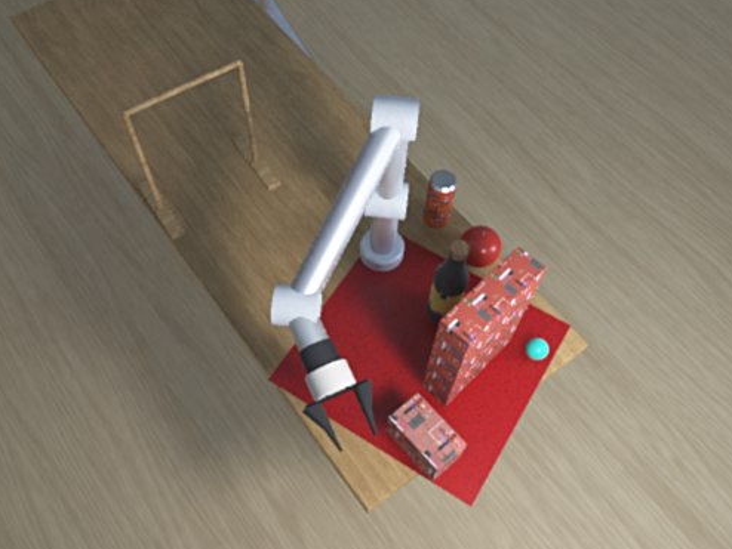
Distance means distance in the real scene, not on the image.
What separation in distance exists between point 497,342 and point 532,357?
0.379 ft

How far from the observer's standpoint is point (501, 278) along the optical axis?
42.62 inches

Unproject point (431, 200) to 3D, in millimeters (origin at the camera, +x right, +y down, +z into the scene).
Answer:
(128, -144, 1382)

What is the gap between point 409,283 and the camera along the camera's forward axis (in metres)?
1.392

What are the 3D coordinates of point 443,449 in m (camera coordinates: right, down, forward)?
(0.127, 0.286, 1.150)

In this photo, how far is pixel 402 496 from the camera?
6.378ft

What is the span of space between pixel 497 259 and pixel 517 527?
0.882 metres

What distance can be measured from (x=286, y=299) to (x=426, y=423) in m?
0.315

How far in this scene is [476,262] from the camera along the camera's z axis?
53.90 inches

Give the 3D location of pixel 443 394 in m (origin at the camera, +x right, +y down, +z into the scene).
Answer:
(0.136, 0.209, 1.228)

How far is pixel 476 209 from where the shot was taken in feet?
7.996

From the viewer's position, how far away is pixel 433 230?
1.458m

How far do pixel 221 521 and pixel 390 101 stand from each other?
51.11 inches

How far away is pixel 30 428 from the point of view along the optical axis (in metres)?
2.004

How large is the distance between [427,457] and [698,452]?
125.6cm

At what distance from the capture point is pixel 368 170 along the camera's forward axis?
1.112 m

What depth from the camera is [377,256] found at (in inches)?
54.30
